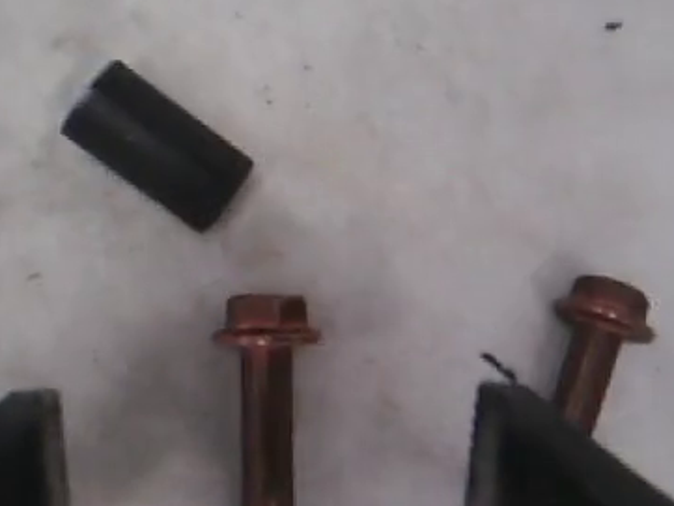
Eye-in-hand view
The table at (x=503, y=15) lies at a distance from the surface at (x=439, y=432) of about 8 centimetres.
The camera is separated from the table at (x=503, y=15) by 19 centimetres.
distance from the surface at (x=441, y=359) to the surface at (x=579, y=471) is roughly 8 centimetres
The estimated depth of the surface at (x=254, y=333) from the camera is 15 centimetres.
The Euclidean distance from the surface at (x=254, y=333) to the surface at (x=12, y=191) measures 5 centimetres.
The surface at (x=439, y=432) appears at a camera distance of 18 centimetres.
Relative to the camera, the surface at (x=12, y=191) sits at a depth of 15 centimetres.
